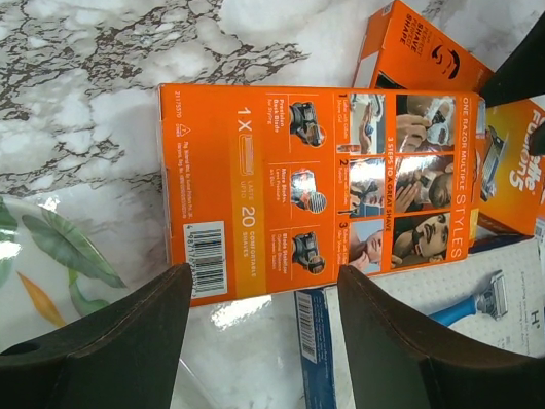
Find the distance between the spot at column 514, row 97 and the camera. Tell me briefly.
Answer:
Roughly 10 inches.
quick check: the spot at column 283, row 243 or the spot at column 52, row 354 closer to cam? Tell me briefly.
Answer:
It's the spot at column 52, row 354.
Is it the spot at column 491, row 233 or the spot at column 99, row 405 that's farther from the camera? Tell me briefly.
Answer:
The spot at column 491, row 233, by depth.
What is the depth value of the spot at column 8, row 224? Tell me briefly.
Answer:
It's about 7 inches away.
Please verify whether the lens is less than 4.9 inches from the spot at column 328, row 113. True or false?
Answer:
False
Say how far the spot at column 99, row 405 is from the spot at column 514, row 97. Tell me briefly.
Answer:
They're about 11 inches apart.
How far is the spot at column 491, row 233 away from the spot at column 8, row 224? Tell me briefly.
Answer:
They're about 12 inches apart.
